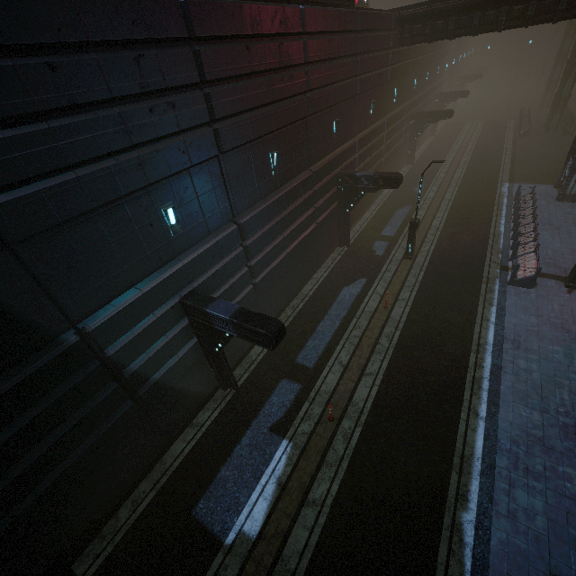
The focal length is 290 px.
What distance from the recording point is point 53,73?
5355 millimetres

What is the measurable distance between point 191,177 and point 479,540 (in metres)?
12.7

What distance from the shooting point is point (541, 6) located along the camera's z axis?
52.1 feet

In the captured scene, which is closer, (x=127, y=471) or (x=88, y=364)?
(x=88, y=364)

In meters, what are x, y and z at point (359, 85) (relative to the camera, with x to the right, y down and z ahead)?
(4.13, -11.66, 16.62)

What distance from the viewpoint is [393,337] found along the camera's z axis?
13.0 meters

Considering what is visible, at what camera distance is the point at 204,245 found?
959 centimetres

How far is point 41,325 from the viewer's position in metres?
6.31

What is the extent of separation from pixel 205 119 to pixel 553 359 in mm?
15097

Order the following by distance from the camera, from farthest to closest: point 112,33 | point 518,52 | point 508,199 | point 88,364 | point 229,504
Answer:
point 518,52 > point 508,199 > point 229,504 > point 88,364 > point 112,33

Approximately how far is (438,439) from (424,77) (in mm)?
34805

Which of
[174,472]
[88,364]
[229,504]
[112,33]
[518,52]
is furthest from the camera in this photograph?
[518,52]

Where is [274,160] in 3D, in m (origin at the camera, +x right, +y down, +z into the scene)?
(-0.56, -5.16, 11.66)

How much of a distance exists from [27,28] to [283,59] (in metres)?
8.18

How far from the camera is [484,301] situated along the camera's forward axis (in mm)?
13984

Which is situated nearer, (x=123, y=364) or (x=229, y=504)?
(x=123, y=364)

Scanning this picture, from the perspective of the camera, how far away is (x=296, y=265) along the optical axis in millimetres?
15664

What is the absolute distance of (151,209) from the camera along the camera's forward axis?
7.84 meters

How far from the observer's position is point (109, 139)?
252 inches

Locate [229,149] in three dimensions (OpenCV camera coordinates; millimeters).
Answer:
(-1930, -4523, 9430)

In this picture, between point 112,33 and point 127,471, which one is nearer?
point 112,33

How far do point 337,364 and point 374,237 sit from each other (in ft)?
36.4

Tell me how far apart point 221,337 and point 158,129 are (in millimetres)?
6193
